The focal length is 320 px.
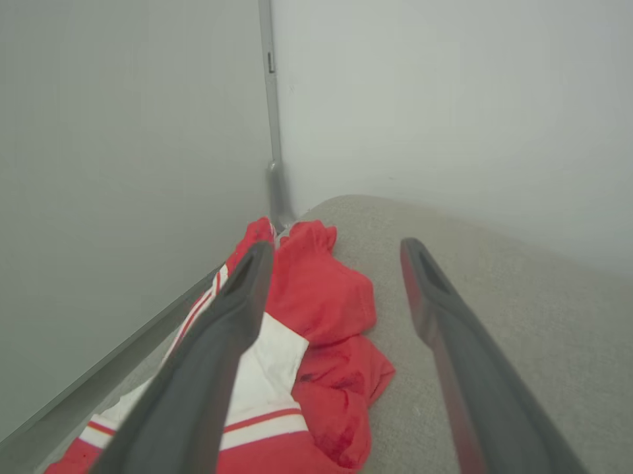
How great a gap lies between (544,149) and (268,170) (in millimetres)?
550

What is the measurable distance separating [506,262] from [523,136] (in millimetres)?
232

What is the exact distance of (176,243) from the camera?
2.009ft

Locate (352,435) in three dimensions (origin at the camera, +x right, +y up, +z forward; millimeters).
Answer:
(23, -125, 202)

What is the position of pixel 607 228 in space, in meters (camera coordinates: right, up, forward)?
(0.466, 0.013, 0.459)

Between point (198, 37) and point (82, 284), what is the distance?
402mm

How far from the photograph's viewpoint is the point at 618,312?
11.79 inches

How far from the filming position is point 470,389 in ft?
0.193

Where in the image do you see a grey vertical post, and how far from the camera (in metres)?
[273, 131], 0.717 metres

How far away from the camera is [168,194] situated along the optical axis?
0.556 meters

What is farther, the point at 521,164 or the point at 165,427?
the point at 521,164

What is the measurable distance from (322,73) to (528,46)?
0.346 meters

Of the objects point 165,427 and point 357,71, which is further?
point 357,71

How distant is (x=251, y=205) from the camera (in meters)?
0.751

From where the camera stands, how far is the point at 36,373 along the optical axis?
0.479 m

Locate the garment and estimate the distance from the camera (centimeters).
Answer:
(320, 309), 26.6 centimeters

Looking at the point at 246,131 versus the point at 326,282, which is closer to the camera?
the point at 326,282

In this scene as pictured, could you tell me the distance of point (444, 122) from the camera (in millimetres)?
517

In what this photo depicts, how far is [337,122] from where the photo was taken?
0.636 metres
